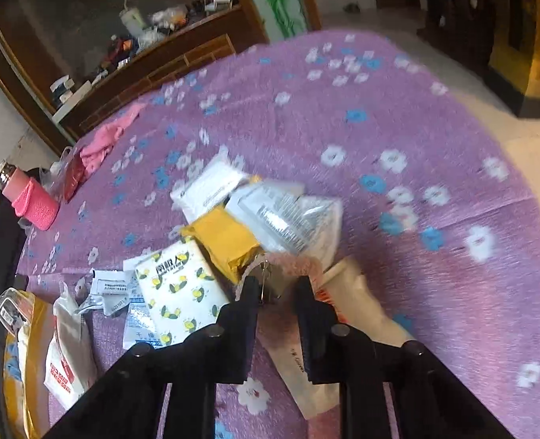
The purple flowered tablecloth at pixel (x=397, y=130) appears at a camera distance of 7.9 in.
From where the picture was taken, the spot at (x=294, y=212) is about 5.9 in away.
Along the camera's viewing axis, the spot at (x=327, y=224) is 6.0 in out.
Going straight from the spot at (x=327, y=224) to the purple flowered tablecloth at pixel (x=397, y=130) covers 5.2 in.
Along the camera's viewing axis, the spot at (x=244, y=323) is 3.4 in out.
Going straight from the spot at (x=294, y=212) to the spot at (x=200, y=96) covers 13.2 in.
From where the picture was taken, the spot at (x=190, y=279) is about 6.0 in away.
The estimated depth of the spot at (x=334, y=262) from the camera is 6.1 in.
